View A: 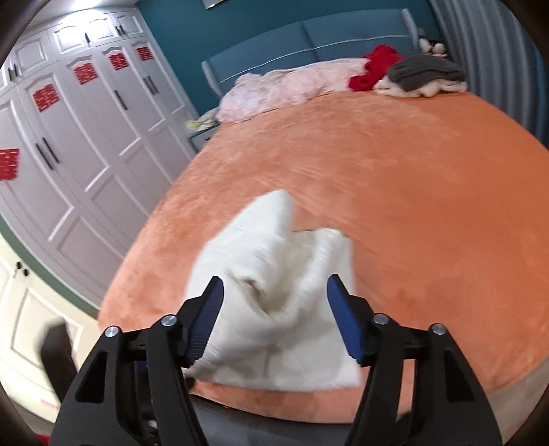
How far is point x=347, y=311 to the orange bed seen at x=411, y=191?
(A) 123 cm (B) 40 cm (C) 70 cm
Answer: (B) 40 cm
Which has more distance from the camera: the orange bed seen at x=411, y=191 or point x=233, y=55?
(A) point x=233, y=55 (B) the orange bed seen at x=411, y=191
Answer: (A) point x=233, y=55
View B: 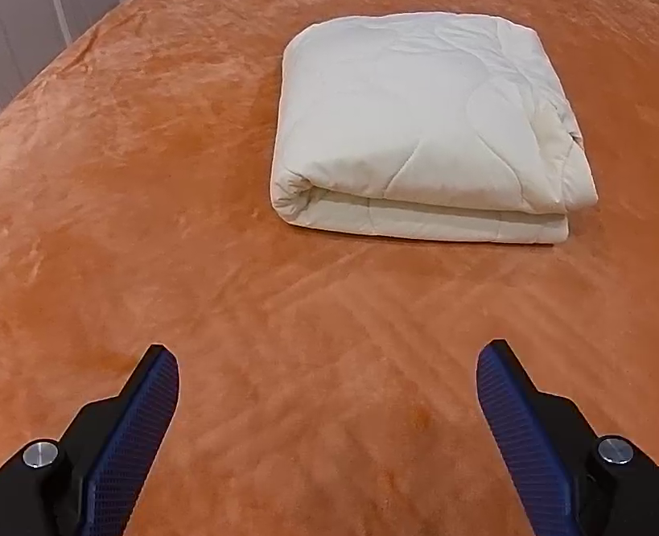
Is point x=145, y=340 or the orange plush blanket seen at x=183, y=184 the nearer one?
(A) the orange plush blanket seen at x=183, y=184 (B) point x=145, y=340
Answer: (B) point x=145, y=340
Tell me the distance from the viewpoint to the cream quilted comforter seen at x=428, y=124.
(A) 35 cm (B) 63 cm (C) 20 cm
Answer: (A) 35 cm
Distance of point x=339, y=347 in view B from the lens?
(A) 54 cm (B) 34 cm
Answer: (B) 34 cm
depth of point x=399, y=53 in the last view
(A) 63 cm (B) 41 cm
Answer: (B) 41 cm
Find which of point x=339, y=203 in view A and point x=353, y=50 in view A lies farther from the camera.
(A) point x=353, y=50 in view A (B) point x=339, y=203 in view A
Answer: (A) point x=353, y=50 in view A
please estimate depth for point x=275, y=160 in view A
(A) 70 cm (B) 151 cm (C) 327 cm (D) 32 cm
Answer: (A) 70 cm
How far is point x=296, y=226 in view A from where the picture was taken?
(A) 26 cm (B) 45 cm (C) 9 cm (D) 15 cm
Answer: (B) 45 cm
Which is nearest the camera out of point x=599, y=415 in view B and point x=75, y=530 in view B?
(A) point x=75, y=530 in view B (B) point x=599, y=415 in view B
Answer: (A) point x=75, y=530 in view B
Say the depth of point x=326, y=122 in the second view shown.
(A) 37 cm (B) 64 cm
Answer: (A) 37 cm
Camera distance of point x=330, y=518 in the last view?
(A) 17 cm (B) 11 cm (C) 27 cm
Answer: (C) 27 cm
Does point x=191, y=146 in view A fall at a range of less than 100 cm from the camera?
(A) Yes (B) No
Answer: (B) No
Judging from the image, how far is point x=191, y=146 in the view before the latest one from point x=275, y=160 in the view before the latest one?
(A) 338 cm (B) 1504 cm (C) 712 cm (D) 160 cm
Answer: (D) 160 cm
